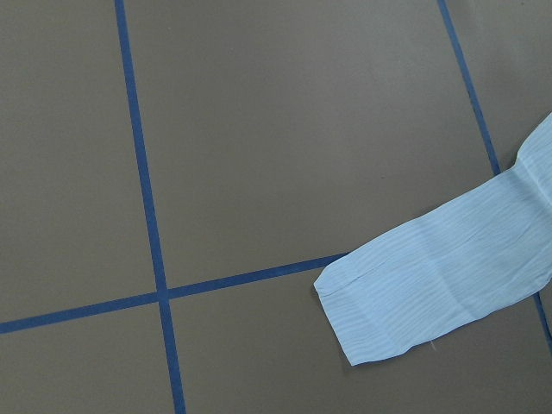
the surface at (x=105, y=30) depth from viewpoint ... 44.8 centimetres
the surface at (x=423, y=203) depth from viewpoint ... 45.6 centimetres
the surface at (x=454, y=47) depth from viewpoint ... 50.7 centimetres
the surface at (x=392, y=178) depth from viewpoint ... 45.7 centimetres
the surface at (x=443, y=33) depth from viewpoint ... 51.0 centimetres
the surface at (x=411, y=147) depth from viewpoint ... 46.8 centimetres
